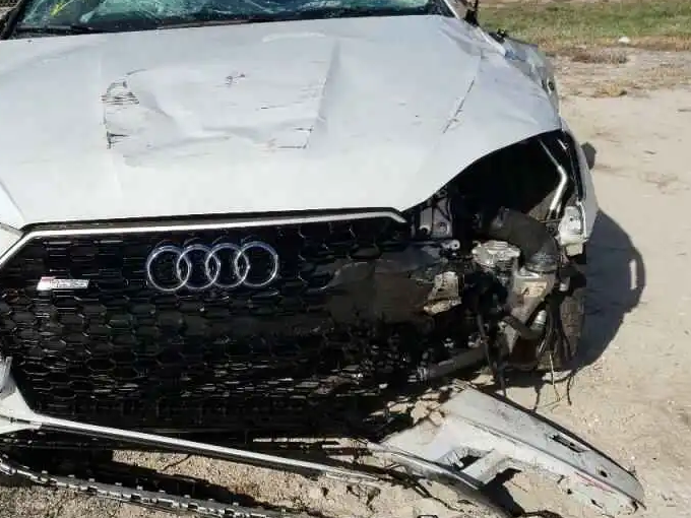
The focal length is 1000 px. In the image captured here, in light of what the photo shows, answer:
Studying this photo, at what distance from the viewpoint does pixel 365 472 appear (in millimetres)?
2386

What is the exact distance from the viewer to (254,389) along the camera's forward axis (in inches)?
90.9

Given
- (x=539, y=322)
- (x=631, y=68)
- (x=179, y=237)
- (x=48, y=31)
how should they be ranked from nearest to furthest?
(x=179, y=237) → (x=539, y=322) → (x=48, y=31) → (x=631, y=68)

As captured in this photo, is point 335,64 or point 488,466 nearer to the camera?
point 488,466

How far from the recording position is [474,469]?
245 cm

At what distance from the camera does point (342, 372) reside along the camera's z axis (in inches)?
92.0

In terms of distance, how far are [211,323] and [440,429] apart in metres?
0.64

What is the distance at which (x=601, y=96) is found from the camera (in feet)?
24.9

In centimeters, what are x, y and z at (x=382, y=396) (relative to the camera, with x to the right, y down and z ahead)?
(9, 33, 241)

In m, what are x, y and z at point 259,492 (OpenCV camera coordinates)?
(-0.23, 0.63, 2.72)

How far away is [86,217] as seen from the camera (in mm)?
2240

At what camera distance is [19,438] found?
229cm

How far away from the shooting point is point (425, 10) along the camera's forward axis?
3.61 metres

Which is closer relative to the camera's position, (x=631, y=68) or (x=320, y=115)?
(x=320, y=115)

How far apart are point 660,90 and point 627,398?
5.07 meters

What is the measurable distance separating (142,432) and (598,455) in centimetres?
117

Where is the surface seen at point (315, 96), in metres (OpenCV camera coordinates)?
(-0.08, -0.44, 2.70)

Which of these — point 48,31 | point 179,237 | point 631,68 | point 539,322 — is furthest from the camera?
point 631,68

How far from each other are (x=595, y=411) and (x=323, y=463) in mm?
1125

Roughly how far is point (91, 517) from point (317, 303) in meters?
0.92

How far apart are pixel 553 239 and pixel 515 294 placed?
0.63ft

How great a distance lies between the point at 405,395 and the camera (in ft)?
8.17

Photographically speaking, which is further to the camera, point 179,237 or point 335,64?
point 335,64
